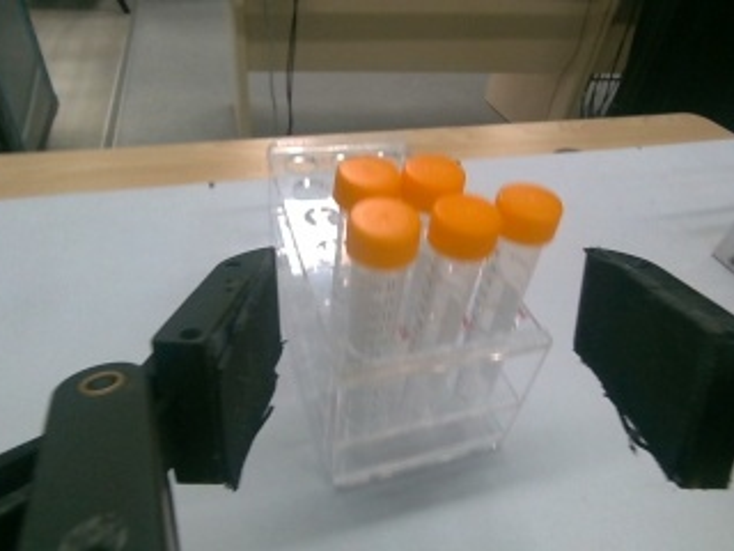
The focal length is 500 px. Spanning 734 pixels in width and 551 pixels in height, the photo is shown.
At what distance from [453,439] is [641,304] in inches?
5.71

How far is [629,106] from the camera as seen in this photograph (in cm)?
138.7

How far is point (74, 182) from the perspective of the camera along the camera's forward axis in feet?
1.251

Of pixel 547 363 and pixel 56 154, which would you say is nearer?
pixel 547 363

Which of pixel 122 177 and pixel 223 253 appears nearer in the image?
pixel 223 253

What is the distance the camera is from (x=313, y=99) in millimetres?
2161

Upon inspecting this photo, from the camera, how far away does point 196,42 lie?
2.571 meters

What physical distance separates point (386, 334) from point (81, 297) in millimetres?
188

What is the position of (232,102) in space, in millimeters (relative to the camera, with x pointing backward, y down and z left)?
(-2057, -713, 552)

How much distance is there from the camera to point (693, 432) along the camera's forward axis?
0.238ft

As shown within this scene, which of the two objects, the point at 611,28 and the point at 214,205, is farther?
the point at 611,28

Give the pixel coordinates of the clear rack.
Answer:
(409, 396)

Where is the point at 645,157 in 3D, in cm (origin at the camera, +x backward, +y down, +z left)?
(-46.3, -11.2, -26.4)

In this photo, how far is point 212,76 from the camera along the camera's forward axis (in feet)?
7.375

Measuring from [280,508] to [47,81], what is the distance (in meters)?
1.892

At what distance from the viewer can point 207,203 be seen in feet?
1.127

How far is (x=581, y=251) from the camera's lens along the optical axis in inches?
13.40

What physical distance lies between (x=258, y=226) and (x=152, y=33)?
2798 millimetres
